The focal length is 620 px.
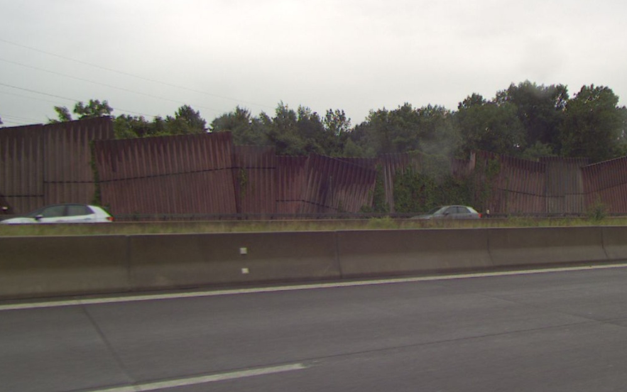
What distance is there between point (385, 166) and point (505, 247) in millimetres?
23634

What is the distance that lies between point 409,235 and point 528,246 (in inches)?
120

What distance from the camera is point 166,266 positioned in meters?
9.75

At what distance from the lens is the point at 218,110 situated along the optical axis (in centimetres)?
5840

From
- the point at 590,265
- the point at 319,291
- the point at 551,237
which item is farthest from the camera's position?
the point at 551,237

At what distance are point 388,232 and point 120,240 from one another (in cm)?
472

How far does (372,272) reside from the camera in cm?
1113

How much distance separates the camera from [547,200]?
139ft

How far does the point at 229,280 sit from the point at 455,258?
458 cm

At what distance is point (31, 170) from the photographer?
2853 centimetres

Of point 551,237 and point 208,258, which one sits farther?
point 551,237

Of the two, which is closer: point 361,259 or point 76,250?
point 76,250

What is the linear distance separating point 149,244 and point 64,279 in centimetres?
126

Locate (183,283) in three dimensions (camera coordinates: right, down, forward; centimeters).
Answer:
(-197, 129, 970)

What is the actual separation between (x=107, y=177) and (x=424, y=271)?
21.8 meters

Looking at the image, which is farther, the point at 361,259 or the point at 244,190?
the point at 244,190

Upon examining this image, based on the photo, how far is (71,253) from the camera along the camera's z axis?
30.2ft

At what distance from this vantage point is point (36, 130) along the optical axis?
1126 inches

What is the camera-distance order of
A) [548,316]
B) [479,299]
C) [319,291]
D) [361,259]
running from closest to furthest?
[548,316], [479,299], [319,291], [361,259]

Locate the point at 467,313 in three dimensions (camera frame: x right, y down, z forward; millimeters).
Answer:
(1911, 1406, 7546)

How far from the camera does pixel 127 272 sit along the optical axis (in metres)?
9.46

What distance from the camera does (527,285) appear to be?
9583 mm

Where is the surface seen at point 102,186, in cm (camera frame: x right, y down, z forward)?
(-971, -45, 2961)
